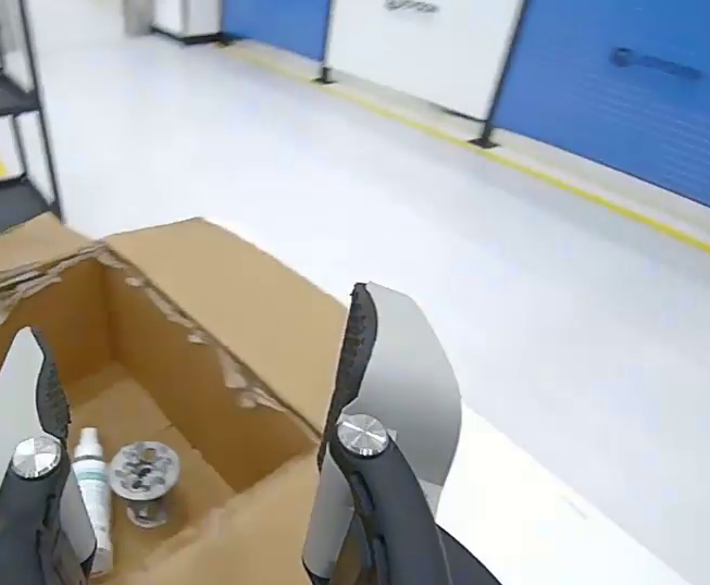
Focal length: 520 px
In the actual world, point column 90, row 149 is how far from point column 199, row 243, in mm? It's about 2406 millimeters.
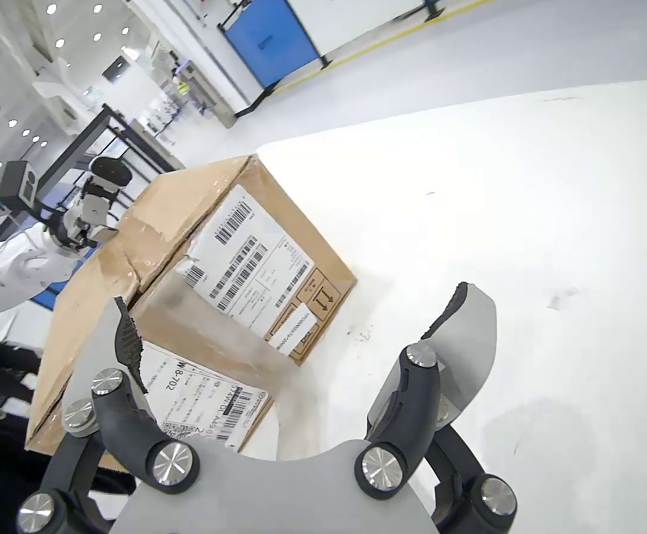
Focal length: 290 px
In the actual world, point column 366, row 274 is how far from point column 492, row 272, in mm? It's about 115 millimeters.
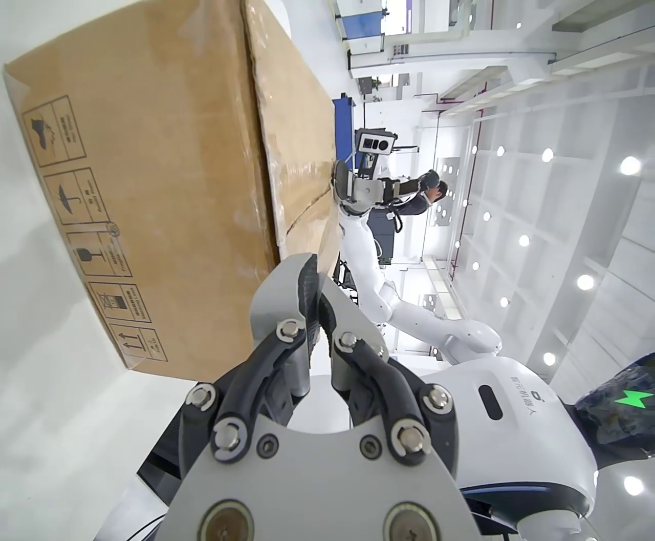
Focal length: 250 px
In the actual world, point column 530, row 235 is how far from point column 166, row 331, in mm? It's about 7484 millimeters.
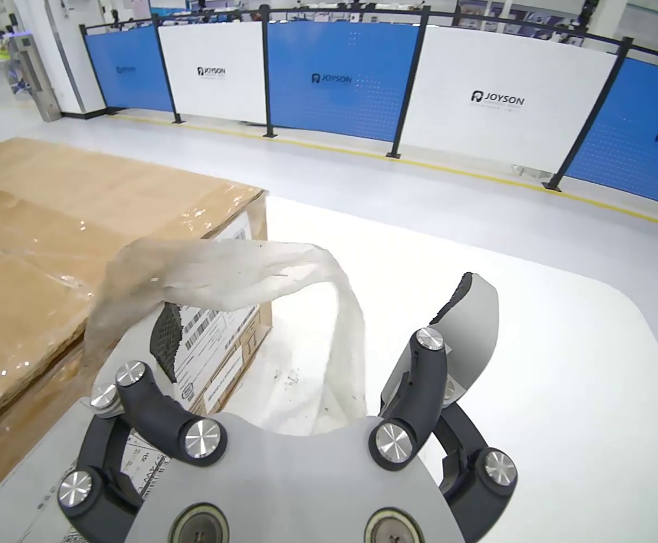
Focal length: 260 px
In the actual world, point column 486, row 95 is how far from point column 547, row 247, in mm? It's about 1367 millimeters.
